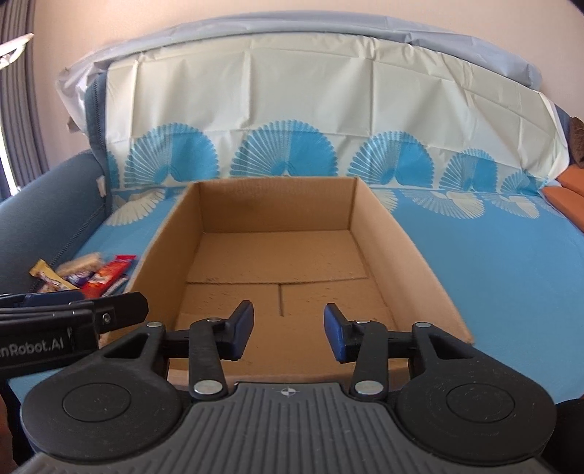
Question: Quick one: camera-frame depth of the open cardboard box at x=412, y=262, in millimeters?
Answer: 262

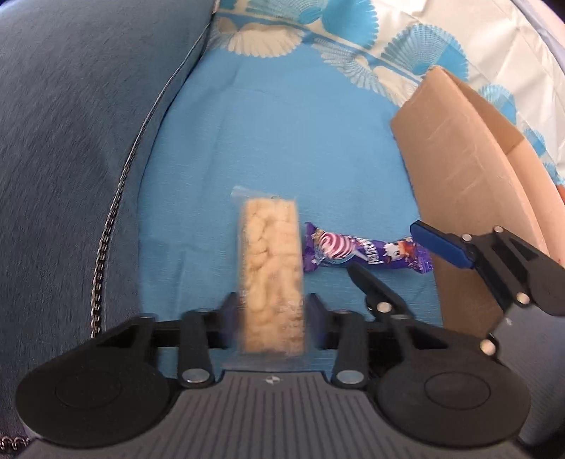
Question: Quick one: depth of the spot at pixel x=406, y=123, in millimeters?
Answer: 316

